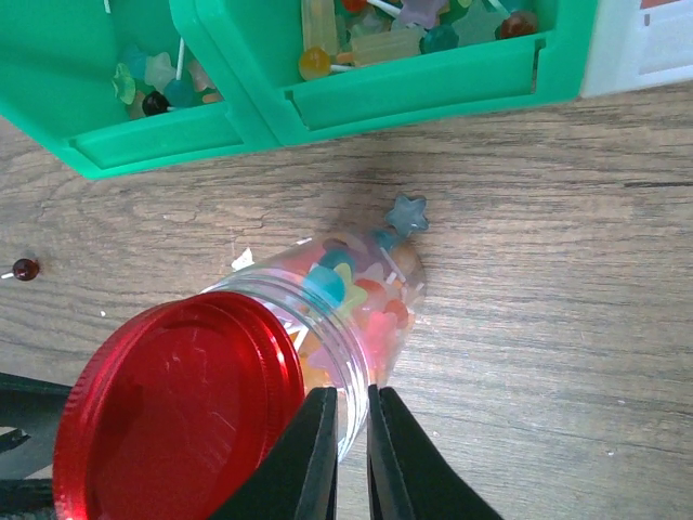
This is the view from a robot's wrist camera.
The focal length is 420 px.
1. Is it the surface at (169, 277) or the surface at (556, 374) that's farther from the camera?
The surface at (169, 277)
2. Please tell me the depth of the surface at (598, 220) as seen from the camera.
About 0.186 m
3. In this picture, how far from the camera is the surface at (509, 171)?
About 0.193 m
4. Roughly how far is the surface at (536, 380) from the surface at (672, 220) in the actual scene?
About 0.094 m
